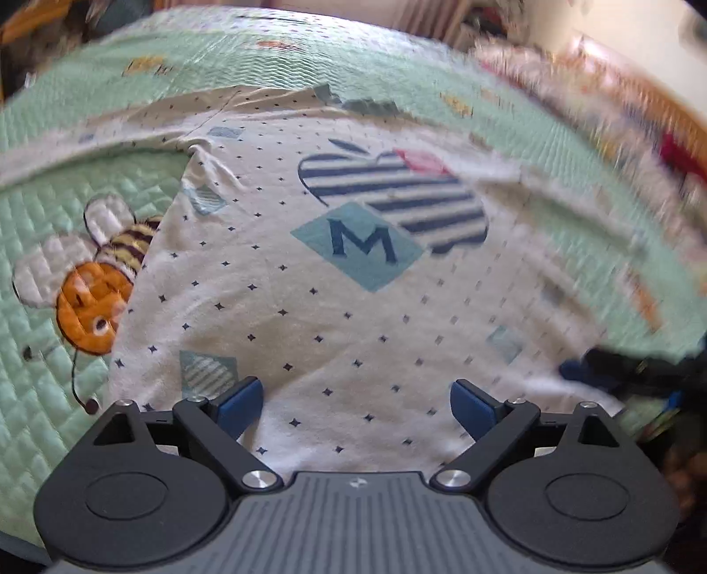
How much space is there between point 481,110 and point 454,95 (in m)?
0.07

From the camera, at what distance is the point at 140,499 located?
0.145 ft

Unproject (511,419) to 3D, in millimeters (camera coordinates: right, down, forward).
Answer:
(46, 34, 86)

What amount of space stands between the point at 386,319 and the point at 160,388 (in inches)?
5.09

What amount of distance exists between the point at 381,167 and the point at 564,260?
0.720 feet

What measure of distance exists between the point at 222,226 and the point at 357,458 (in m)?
0.16

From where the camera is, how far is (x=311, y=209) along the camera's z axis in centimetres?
23.0

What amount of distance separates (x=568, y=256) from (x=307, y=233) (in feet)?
0.96

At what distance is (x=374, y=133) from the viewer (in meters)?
0.34

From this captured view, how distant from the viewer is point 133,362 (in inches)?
5.24

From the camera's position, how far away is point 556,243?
323 mm

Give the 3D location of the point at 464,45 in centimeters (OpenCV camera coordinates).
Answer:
(79.6, -192.6, 178.8)

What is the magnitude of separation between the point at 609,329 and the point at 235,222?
0.36 m

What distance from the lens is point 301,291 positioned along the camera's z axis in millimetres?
187

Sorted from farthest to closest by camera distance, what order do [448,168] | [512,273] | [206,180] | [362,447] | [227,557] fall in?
[448,168] > [512,273] > [206,180] > [362,447] > [227,557]

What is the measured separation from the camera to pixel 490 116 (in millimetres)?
567

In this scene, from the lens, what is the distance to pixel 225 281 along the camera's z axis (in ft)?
0.58

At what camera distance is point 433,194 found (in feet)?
0.94

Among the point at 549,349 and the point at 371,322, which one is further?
the point at 549,349

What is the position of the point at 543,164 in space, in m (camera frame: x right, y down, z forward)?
(0.338, -0.254, 0.491)

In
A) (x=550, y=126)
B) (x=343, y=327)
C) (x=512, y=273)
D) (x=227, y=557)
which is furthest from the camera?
(x=550, y=126)

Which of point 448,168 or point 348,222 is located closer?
point 348,222
